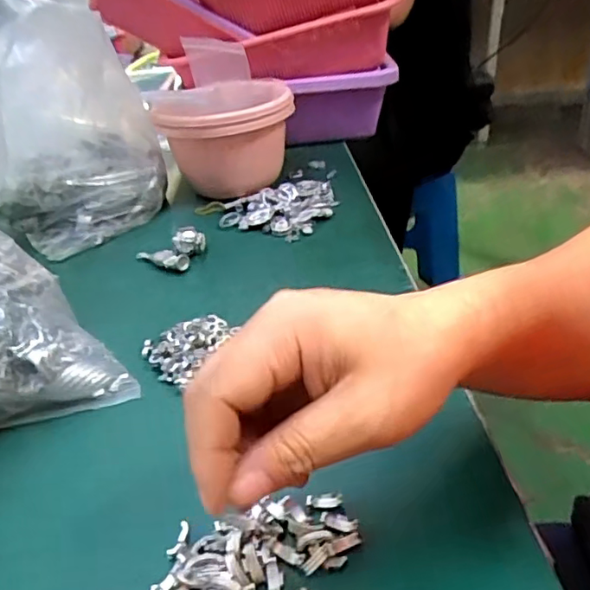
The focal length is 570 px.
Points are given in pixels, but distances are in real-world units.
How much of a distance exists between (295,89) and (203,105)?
16.3cm

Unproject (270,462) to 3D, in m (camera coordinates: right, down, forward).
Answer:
(-0.009, 0.060, 0.203)

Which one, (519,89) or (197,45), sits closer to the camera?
(197,45)

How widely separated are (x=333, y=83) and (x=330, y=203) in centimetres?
20.0

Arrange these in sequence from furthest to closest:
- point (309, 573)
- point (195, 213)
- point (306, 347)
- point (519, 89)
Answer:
1. point (519, 89)
2. point (195, 213)
3. point (309, 573)
4. point (306, 347)

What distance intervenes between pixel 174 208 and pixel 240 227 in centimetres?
10.5

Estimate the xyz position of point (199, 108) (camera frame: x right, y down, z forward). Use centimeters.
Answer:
(-9.4, -18.3, 55.4)

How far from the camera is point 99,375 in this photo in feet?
1.192

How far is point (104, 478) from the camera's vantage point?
319 mm

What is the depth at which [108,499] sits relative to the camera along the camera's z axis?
0.308 m

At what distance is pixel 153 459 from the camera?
0.323m

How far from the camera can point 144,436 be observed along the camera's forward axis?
0.340 meters

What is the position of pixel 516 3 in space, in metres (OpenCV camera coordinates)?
(0.801, -1.054, 2.043)

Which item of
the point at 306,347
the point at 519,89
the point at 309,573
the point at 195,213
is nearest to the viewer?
the point at 306,347

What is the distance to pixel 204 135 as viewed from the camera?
558 millimetres

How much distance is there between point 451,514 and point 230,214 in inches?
15.17

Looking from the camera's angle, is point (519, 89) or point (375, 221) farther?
point (519, 89)

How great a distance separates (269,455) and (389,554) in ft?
0.307

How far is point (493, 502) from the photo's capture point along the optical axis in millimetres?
272

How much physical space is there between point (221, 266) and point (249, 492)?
32.1cm

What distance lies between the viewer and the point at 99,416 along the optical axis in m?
0.354

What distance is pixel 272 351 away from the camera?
0.198 metres

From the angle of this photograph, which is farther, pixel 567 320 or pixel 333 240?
pixel 333 240
